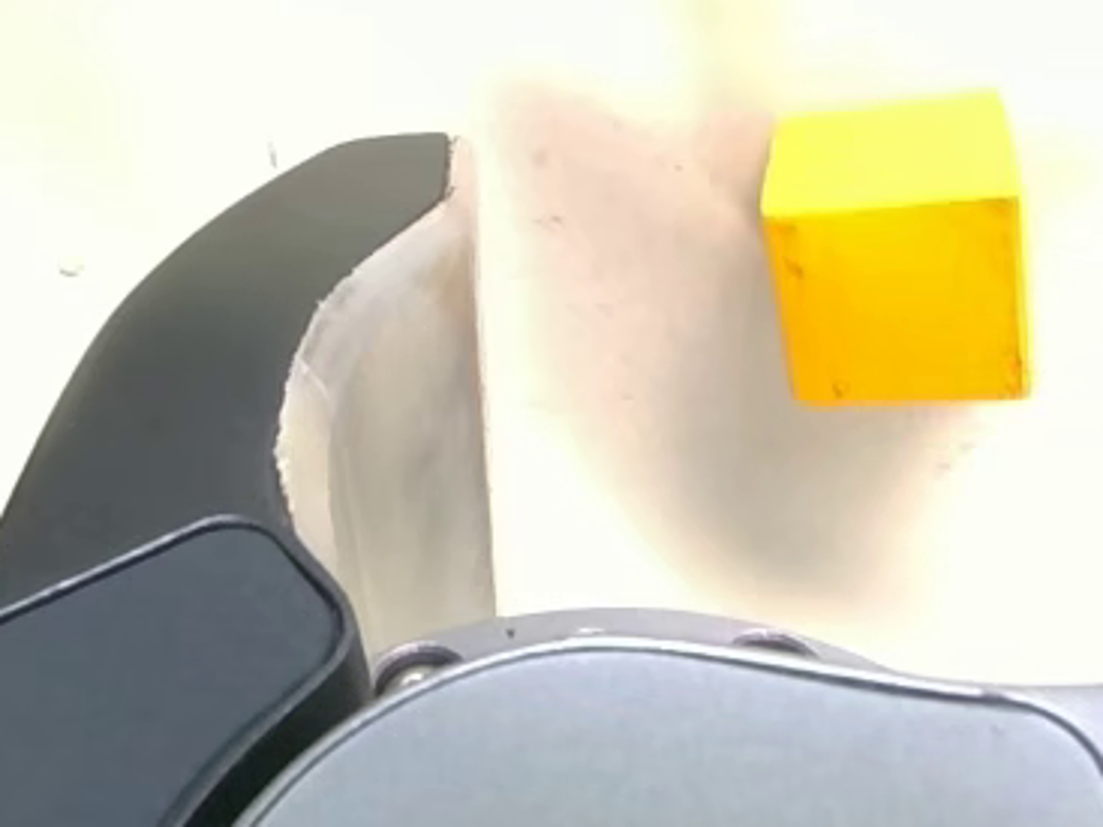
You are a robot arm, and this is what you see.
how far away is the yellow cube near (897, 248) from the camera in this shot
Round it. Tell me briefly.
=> The yellow cube near (897, 248) sits about 0.19 m away.
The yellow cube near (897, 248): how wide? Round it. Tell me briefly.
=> 0.04 m
